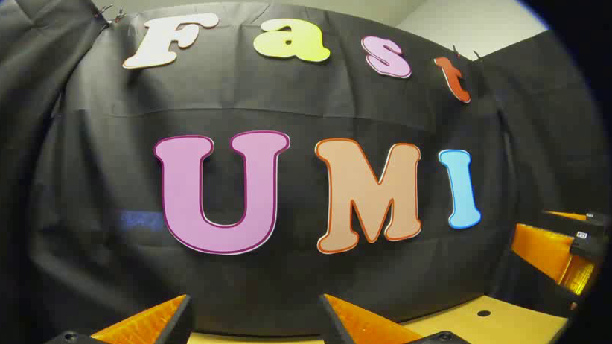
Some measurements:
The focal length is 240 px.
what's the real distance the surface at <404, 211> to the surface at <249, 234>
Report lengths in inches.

roughly 16.1 inches

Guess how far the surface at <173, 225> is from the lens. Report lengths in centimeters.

roughly 47.2 centimeters

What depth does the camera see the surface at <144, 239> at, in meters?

roughly 0.449 meters

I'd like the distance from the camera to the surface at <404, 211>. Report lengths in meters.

roughly 0.599 meters

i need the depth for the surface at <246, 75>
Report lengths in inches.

roughly 24.2 inches

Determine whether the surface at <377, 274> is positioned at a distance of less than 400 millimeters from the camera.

no

